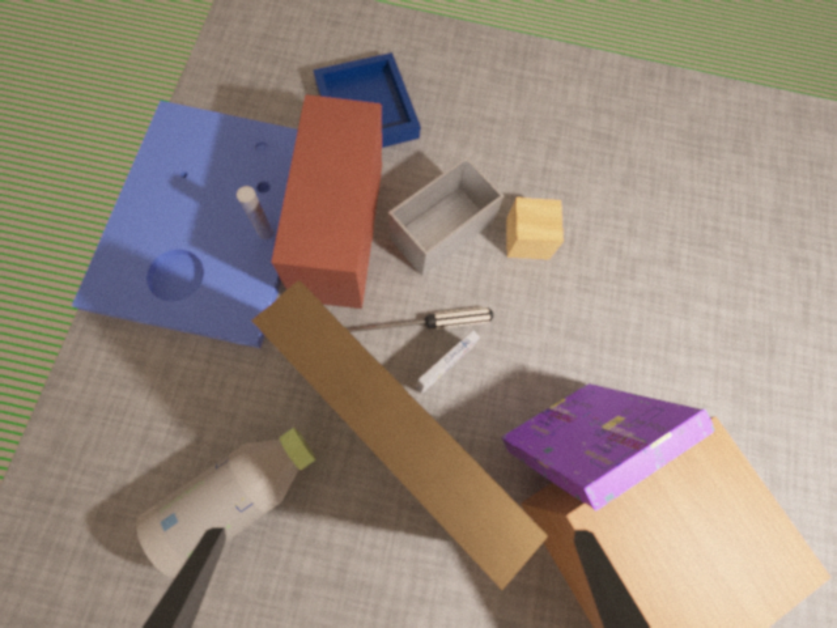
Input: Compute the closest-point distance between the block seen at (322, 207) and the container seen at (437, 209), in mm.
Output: About 15 millimeters.
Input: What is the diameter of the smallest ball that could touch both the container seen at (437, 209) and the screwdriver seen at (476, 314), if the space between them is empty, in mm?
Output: About 39 millimeters.
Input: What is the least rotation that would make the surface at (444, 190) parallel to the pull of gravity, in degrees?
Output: About 1°.
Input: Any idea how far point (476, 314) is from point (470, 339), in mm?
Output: About 42 millimeters.
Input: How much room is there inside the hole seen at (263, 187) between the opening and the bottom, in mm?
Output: About 11 millimeters.
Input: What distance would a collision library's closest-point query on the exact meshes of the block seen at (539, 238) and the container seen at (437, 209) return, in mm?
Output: About 13 millimeters.
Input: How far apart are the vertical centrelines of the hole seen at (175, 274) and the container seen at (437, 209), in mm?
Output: About 241 millimeters.
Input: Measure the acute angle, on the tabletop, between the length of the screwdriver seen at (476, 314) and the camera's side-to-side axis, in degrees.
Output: About 8°.
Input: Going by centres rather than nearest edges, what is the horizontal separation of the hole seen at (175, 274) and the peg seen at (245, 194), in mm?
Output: About 85 millimeters.
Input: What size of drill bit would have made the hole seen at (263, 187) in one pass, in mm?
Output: About 13 millimeters.
